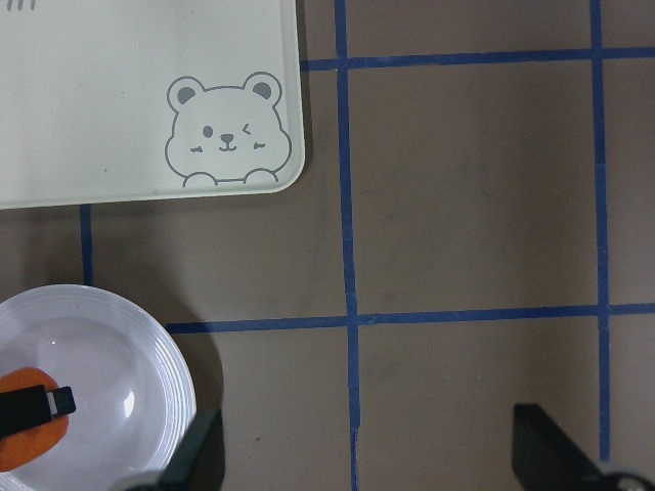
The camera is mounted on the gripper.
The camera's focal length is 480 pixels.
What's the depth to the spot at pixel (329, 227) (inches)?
17.6 inches from the camera.
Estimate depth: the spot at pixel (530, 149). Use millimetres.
445 millimetres, roughly.
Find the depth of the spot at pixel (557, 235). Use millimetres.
It's 449 millimetres away.
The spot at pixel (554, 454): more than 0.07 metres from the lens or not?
yes
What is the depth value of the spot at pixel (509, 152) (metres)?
Around 0.445 metres.
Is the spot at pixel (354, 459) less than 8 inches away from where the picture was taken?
no
